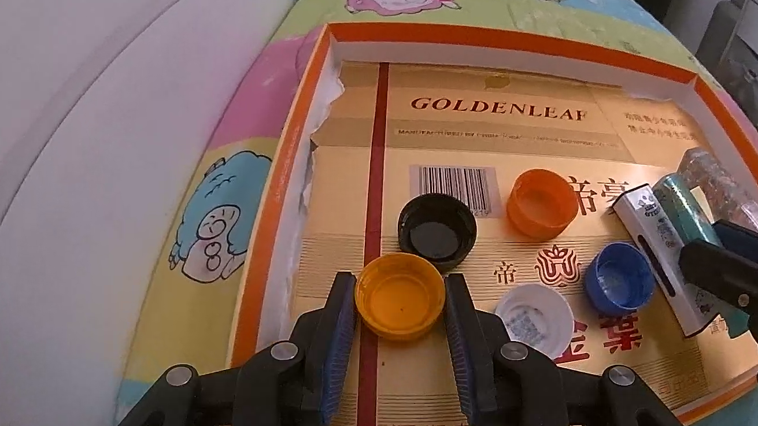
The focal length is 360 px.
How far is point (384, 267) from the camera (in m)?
0.126
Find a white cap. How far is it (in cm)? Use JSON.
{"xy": [535, 319], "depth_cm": 11.7}
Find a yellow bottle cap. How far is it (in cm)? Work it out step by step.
Location: (399, 296)
Edges: (394, 341), (405, 252)
Size in pixels = sqrt((405 - 394)^2 + (341 - 252)^2) = 90 px
Real size ≈ 3.2 cm
Depth = focal length * real size / size in pixels = 360 * 3.2 / 90 = 12.8 cm
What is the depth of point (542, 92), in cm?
22.0
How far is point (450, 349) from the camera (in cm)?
11.1
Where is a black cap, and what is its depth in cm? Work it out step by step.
Location: (437, 234)
Edges: (401, 210), (473, 247)
Size in pixels = sqrt((473 - 401)^2 + (247 - 210)^2) = 81 px
Real size ≈ 3.1 cm
Depth = focal length * real size / size in pixels = 360 * 3.1 / 81 = 13.8 cm
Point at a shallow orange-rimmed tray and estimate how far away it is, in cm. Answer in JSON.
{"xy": [525, 42], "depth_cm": 21.5}
